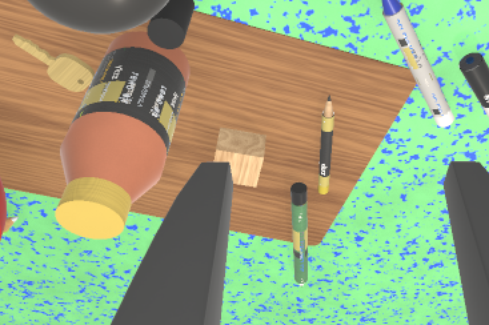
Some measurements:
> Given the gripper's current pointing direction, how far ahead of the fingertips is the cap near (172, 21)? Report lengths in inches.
About 4.6 in.
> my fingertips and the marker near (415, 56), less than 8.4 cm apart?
No.
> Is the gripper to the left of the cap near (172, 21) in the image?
No.
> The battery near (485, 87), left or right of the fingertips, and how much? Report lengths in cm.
9.4 cm right to line up with the battery near (485, 87).
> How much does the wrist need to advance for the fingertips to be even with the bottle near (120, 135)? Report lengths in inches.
Approx. 2.6 in.
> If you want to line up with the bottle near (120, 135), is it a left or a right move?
Confirmed: left.
